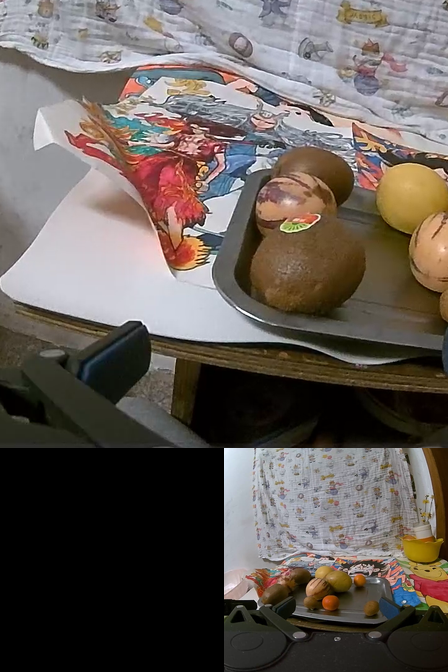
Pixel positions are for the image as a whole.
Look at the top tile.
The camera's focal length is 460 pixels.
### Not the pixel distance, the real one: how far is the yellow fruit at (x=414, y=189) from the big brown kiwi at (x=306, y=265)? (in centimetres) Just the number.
15.6

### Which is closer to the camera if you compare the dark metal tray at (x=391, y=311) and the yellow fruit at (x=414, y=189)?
dark metal tray

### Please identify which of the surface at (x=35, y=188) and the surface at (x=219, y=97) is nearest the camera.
surface at (x=219, y=97)

